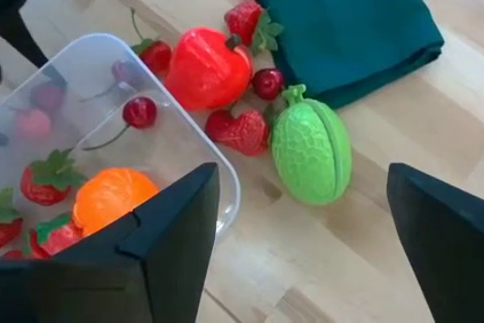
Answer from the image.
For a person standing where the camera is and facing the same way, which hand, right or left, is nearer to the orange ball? left
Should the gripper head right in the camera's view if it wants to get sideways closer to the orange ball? no
